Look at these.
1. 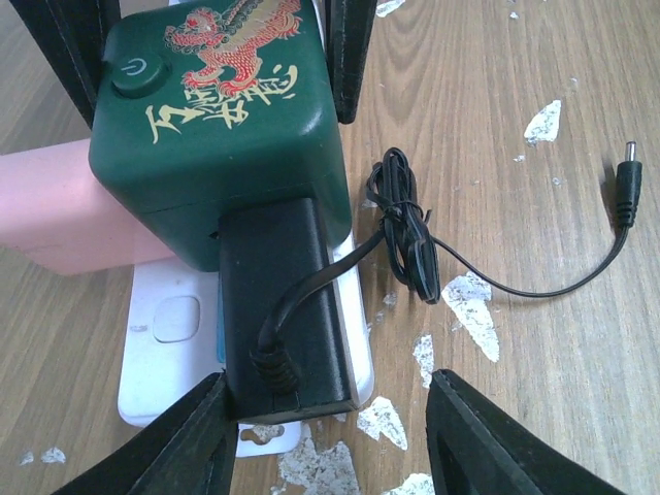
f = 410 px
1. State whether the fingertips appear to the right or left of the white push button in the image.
right
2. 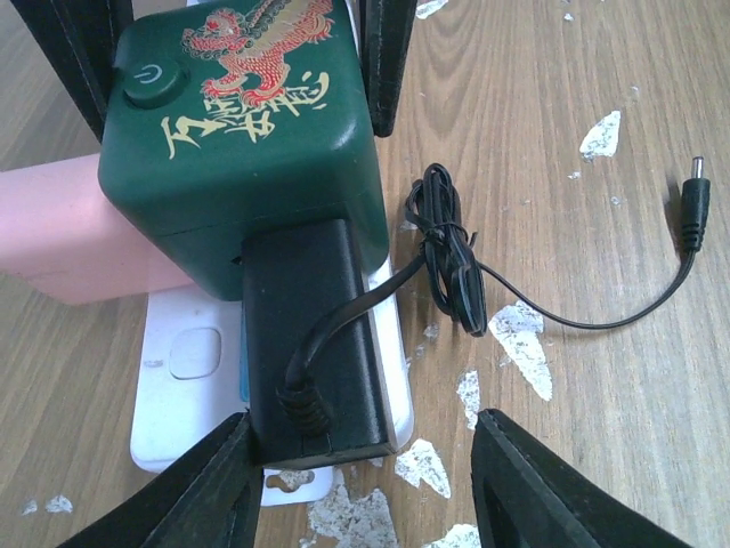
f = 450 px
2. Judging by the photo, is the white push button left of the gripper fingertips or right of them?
left
